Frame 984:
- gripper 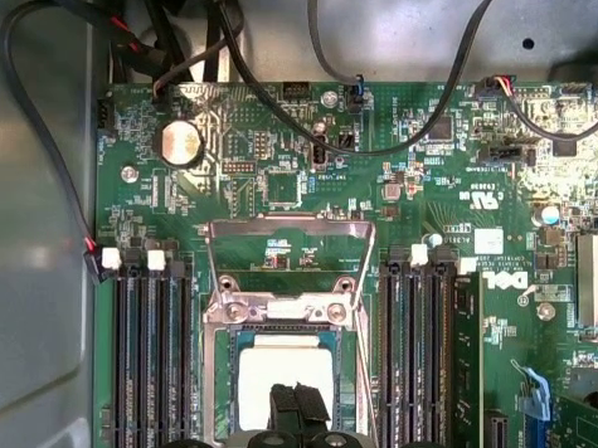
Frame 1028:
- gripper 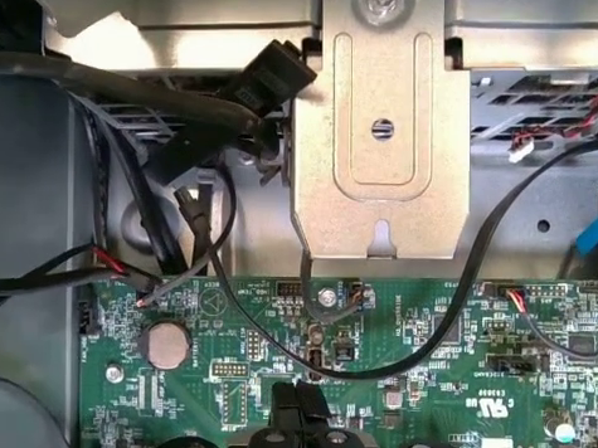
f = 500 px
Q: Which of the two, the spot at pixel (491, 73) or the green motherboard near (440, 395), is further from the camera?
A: green motherboard near (440, 395)
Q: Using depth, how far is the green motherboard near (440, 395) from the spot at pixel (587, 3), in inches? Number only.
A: 6.1
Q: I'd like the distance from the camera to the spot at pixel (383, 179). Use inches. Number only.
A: 5.5
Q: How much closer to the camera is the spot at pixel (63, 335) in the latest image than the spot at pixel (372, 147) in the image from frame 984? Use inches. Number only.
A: 1.6
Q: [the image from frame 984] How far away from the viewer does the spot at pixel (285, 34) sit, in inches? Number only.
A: 10.2
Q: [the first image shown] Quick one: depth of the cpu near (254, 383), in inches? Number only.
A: 8.7
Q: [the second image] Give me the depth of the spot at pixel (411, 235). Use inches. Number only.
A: 5.5
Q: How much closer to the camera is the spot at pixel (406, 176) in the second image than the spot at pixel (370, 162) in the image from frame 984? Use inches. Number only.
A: 4.0
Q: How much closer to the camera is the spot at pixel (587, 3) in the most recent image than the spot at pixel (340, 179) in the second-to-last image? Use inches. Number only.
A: 3.7
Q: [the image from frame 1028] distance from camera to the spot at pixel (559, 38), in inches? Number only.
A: 5.8
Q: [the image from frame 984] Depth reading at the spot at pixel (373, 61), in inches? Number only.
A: 10.3
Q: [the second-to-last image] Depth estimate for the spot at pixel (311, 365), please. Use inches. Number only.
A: 8.8
